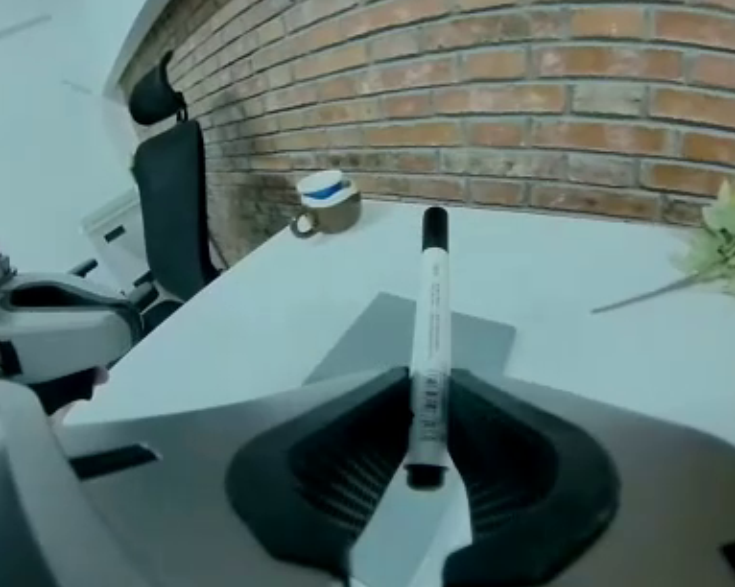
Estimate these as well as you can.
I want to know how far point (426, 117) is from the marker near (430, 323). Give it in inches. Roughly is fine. 20 inches
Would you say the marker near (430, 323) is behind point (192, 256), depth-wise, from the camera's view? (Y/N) N
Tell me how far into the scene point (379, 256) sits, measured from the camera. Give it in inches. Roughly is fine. 16 inches
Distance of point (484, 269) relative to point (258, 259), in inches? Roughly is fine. 14 inches
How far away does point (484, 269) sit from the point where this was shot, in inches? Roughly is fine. 13 inches
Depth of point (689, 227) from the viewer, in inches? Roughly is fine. 12 inches
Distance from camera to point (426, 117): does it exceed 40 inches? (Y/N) N
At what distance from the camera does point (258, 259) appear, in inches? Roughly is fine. 19 inches
